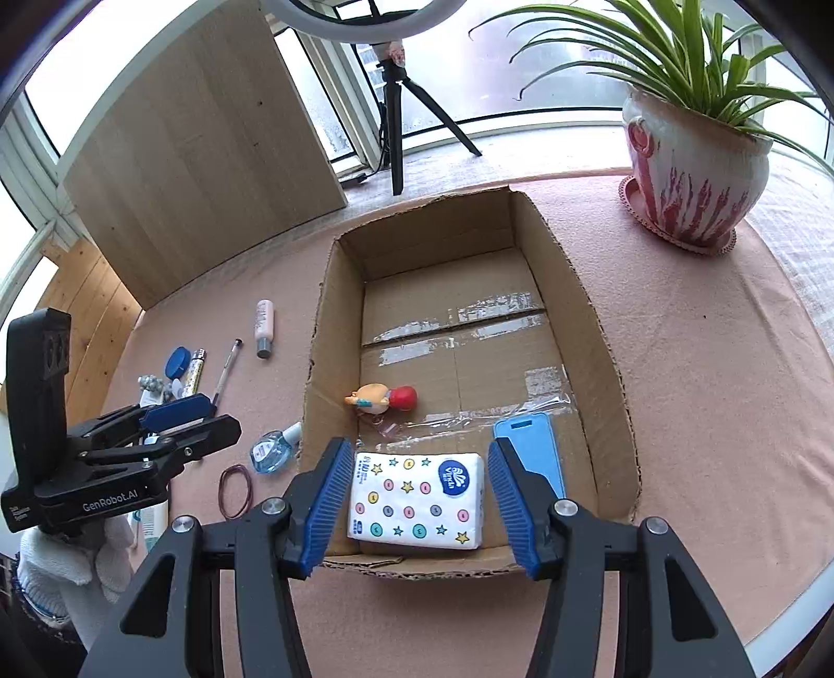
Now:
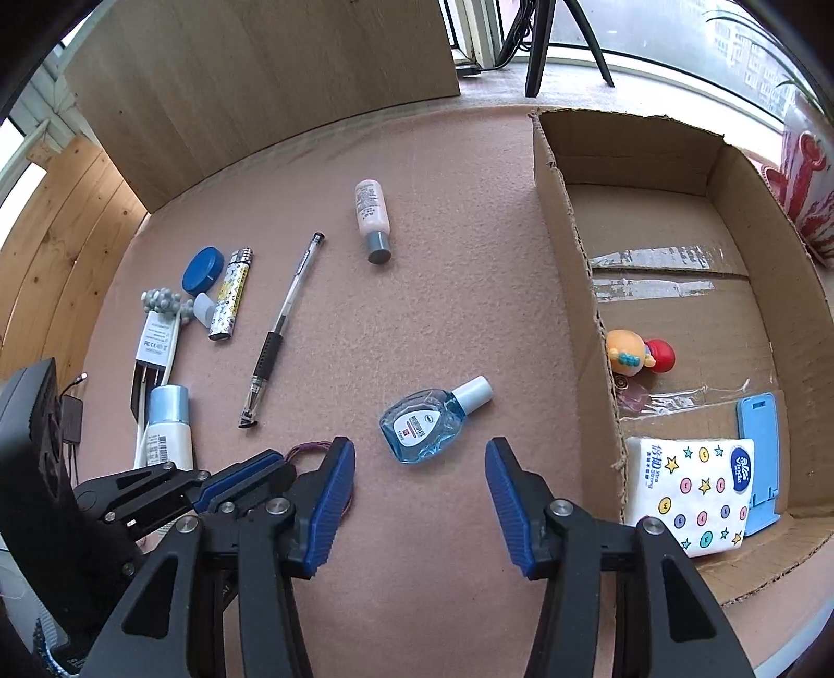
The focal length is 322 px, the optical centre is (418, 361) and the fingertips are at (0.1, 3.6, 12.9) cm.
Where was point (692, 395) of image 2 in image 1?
[449, 423]
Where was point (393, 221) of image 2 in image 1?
[277, 328]
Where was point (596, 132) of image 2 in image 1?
[385, 234]
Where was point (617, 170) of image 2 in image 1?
[416, 256]
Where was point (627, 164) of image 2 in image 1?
[423, 248]
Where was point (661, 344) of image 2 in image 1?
[404, 389]
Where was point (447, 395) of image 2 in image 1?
[280, 433]
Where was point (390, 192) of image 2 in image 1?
[279, 306]
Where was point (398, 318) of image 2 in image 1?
[270, 391]
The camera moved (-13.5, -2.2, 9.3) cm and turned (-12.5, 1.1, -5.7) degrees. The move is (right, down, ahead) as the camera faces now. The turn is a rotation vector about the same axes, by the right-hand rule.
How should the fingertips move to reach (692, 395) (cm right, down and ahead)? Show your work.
In image 1: (449, 423)
Lens distortion: too large to triangulate
Depth by eye ~ 12.7 cm
Right of the camera ~ 14.9 cm
Down from the camera ~ 1.8 cm
From the fingertips = (right, down, depth) - fingertips = (14.9, 1.8, 12.7) - (0.1, 3.6, 12.9) = (14.8, -1.8, -0.2) cm
If I closed now, would that point be between the fingertips? no
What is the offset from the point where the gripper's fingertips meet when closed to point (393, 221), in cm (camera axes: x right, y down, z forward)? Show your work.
In image 1: (277, 328)
Lens distortion: too large to triangulate
Depth by eye ~ 21.4 cm
Right of the camera ~ -1.8 cm
Down from the camera ~ -10.0 cm
From the fingertips = (right, down, depth) - fingertips = (-1.8, -10.0, 21.4) - (0.1, 3.6, 12.9) = (-1.9, -13.6, 8.5) cm
If I closed now, would that point be between the fingertips? no
